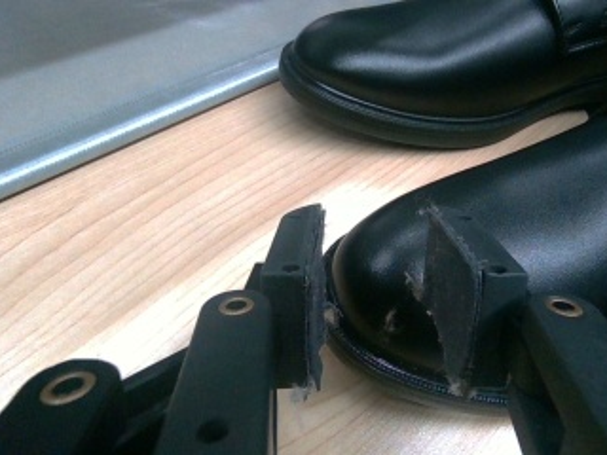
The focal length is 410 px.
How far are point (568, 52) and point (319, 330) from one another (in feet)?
0.675

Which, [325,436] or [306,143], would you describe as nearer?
[325,436]

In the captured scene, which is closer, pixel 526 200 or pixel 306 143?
pixel 526 200

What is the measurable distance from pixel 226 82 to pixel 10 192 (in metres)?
0.120

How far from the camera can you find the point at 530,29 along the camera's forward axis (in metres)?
0.193

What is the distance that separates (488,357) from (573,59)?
20.0 centimetres

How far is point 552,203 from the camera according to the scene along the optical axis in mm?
128

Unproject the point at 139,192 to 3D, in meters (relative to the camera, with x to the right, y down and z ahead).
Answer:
(-0.077, -0.017, 0.201)

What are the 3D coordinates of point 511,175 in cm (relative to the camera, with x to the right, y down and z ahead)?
(7.5, -1.9, 14.1)

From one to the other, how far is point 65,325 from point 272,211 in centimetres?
9.5

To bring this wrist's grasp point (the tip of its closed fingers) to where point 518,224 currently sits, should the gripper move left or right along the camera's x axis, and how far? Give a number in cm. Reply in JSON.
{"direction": "right", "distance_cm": 4.6}

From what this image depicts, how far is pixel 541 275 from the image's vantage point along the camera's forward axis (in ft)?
0.359

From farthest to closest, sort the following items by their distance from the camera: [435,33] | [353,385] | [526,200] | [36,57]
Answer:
[36,57]
[435,33]
[353,385]
[526,200]

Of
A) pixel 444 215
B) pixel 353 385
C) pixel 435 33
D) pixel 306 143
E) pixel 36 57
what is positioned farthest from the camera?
pixel 36 57

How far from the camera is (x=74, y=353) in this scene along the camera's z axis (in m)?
0.157

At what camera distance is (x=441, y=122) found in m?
0.207

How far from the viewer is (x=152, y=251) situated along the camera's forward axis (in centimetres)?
18.3

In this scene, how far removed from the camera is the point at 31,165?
0.651 feet

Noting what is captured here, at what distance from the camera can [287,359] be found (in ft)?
0.264

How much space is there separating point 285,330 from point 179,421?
30mm

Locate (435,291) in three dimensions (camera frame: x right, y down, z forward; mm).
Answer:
(33, 16, 101)

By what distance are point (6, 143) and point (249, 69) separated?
0.430ft

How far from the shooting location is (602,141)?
5.67 inches

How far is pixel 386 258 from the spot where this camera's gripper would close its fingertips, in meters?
0.006

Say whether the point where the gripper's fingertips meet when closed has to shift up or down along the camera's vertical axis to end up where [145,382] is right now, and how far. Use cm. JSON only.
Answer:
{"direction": "down", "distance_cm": 1.9}

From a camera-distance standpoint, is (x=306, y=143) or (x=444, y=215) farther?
(x=306, y=143)

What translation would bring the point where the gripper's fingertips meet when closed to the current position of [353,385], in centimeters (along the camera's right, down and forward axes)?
(-0.1, 5.3, 4.0)
